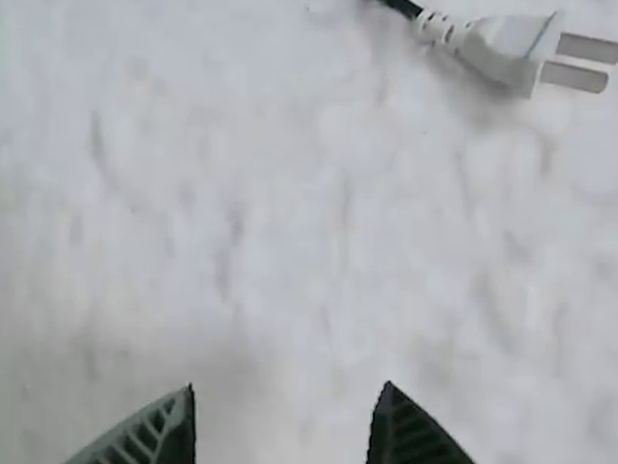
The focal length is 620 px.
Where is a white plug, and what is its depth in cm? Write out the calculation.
Position in the image: (512, 50)
Endpoints: (519, 95), (520, 17)
Size in pixels = sqrt((520 - 519)^2 + (95 - 17)^2) = 78 px
Physical size ≈ 1.9 cm
Depth = focal length * physical size / size in pixels = 620 * 1.9 / 78 = 15.1 cm
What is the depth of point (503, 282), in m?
0.149
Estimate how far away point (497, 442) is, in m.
0.145
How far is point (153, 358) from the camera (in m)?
0.159
